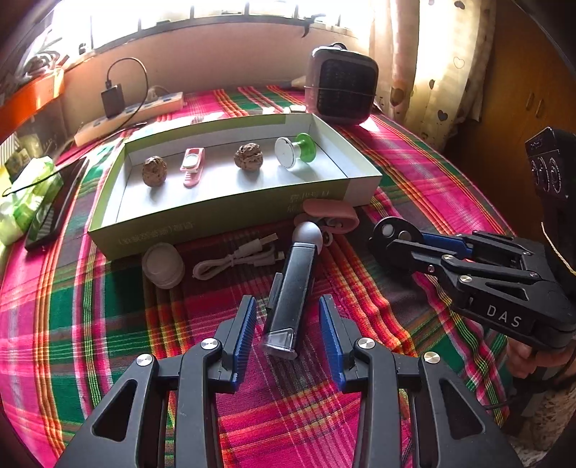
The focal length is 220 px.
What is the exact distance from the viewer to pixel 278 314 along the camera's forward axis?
0.109m

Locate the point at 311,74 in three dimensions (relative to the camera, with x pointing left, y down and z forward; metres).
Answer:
(-0.035, -0.255, 0.260)

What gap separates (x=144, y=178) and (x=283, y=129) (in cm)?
17.8

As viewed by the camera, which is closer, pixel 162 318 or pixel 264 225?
pixel 162 318

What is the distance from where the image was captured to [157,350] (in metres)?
0.107

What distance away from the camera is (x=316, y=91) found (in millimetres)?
276

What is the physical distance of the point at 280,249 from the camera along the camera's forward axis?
16.2 cm

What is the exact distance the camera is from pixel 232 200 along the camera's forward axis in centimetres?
14.1

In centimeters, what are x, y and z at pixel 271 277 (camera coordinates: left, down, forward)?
(1.1, 2.2, 14.8)

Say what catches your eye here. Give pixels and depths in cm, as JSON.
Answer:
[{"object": "plaid worktop", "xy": [425, 187], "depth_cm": 24.4}, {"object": "torch-like stick", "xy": [292, 292], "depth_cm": 11.6}]

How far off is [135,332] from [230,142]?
0.229 meters

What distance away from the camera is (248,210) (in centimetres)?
15.4

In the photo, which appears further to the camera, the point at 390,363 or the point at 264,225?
the point at 264,225

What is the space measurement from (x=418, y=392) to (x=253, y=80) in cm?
66.9

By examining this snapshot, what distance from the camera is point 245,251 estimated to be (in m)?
0.142

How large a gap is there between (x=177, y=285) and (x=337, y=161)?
0.205 m

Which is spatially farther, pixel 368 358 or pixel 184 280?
pixel 184 280

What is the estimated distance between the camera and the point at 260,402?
99mm
